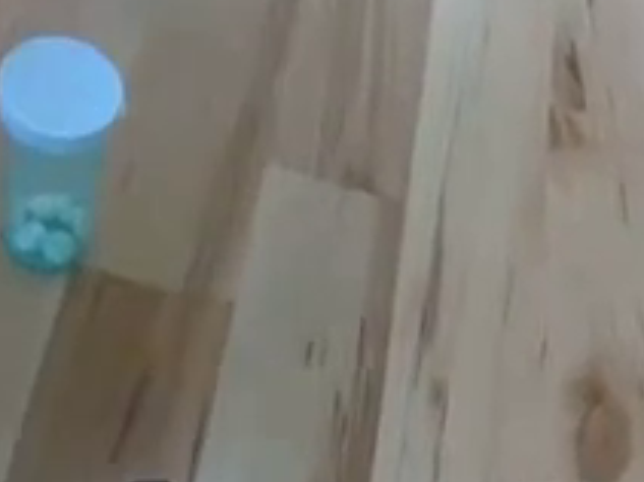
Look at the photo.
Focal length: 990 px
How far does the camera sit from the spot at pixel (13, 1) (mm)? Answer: Its depth is about 299 mm.
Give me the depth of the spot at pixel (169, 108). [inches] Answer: Maybe 11.6 in.
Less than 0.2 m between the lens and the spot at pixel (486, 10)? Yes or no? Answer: No
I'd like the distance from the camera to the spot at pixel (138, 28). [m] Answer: 0.308 m, roughly.
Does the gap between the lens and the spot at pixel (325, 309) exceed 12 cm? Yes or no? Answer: Yes
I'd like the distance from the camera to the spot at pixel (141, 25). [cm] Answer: About 30.9 cm from the camera.
